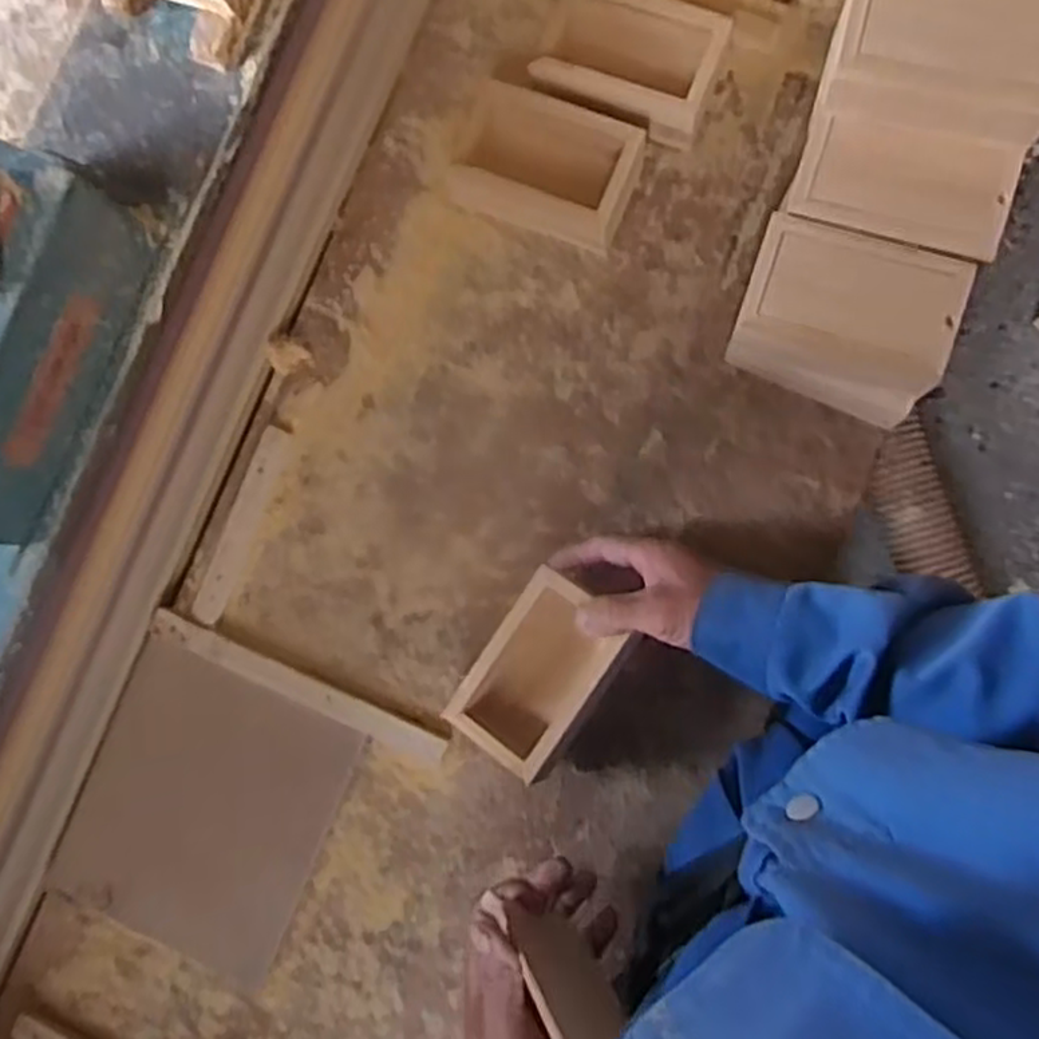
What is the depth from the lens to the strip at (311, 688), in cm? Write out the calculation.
Edge pixels: (152, 620), (444, 755)
Actual size parallel to the image plane: about 24.2 cm
Apparent size = sqrt((444 - 152)^2 + (755 - 620)^2) = 322 px
Focal length: about 920 px
Depth = focal length * actual size / apparent size = 920 * 24.2 / 322 = 69.1 cm
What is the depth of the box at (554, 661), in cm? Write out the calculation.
Edge pixels: (626, 568), (496, 761)
Actual size parallel to the image plane: about 16.2 cm
Apparent size = sqrt((626 - 496)^2 + (761 - 568)^2) = 233 px
Depth = focal length * actual size / apparent size = 920 * 16.2 / 233 = 64.0 cm
